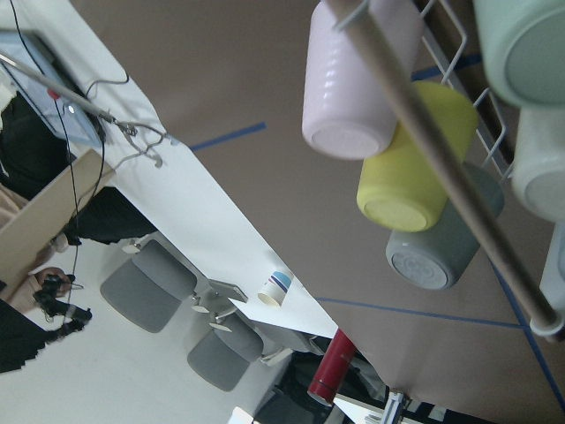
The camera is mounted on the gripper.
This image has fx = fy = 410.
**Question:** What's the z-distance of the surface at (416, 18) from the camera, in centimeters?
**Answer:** 26.1 cm

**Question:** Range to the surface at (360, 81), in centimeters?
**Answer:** 24.2 cm

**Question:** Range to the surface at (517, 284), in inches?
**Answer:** 9.6 in

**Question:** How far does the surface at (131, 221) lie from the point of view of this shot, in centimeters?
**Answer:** 139.3 cm

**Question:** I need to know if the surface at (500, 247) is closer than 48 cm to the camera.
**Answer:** yes

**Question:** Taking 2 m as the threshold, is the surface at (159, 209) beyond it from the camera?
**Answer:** no

